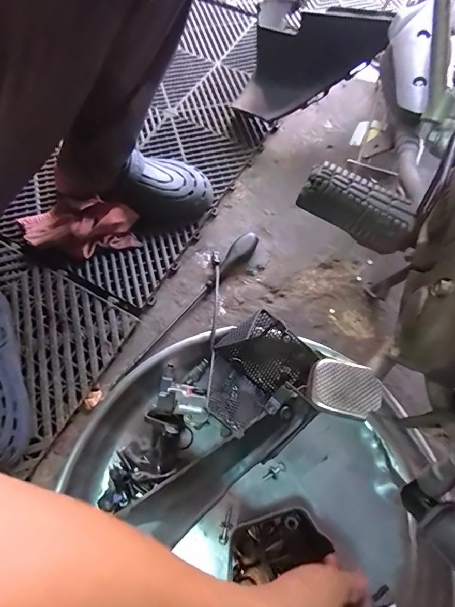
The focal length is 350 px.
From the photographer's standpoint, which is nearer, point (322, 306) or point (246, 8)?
point (322, 306)

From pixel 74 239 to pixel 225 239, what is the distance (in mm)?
252

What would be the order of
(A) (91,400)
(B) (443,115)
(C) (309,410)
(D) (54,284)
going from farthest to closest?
1. (D) (54,284)
2. (A) (91,400)
3. (C) (309,410)
4. (B) (443,115)

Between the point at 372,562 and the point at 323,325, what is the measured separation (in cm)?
31.6

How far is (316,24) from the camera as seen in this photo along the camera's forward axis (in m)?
0.62

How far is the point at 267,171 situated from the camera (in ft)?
2.31

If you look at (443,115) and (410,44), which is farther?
(410,44)

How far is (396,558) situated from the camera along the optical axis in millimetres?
432

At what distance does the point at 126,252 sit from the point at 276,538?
46.7cm

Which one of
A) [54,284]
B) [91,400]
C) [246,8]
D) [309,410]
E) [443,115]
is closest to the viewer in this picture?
[443,115]

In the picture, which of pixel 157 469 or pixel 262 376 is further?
pixel 262 376

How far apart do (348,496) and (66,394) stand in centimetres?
41.0

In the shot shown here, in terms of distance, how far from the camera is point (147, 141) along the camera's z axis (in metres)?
0.71

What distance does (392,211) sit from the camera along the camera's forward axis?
290 millimetres

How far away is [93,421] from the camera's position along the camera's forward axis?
0.51 metres

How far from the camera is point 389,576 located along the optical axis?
1.399 feet

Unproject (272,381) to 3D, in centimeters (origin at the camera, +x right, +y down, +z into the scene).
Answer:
(6.5, 11.3, 51.4)

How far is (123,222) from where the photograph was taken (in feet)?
1.96

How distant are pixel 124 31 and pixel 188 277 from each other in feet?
1.09

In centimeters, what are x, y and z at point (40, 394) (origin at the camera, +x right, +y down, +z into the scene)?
(-26.6, 12.9, 50.4)

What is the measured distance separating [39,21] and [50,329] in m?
0.38

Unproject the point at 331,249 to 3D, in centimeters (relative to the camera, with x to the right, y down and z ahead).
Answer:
(18.5, -9.6, 63.2)

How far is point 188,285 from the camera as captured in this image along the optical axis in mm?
592
